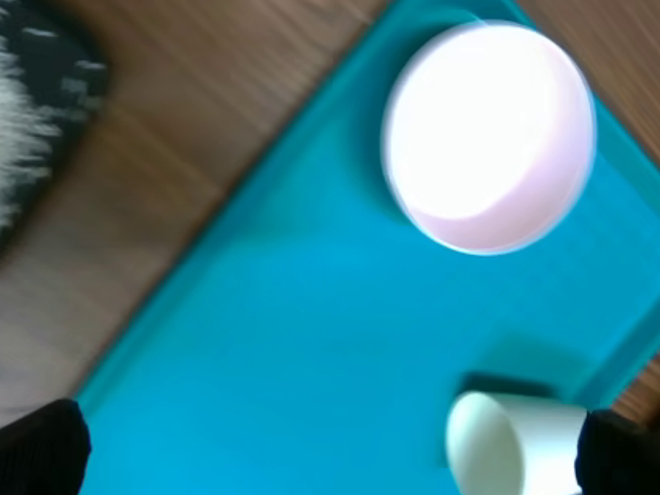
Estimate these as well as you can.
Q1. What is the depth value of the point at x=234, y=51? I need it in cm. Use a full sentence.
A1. From the lens, the point at x=234, y=51 is about 28.3 centimeters away.

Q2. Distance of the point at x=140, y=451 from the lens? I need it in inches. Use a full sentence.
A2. From the viewpoint of this photo, the point at x=140, y=451 is 12.8 inches away.

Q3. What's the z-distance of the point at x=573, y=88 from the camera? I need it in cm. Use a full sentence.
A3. The depth of the point at x=573, y=88 is 27.5 centimeters.

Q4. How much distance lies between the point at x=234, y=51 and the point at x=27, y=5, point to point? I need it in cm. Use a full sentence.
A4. The direct distance between the point at x=234, y=51 and the point at x=27, y=5 works out to 10.2 centimeters.

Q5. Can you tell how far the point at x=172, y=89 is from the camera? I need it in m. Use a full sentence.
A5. The point at x=172, y=89 has a depth from the camera of 0.281 meters.

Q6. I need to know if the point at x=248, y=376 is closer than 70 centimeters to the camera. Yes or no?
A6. Yes.

